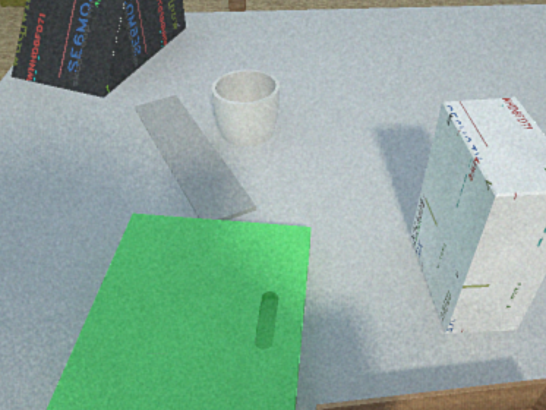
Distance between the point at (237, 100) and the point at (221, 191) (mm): 87 mm
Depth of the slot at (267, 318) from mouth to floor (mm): 5 mm
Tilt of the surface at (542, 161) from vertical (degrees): 90°
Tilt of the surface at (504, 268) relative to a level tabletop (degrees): 90°
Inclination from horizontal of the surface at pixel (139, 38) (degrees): 90°
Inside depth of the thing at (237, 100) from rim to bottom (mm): 33 mm
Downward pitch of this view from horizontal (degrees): 42°
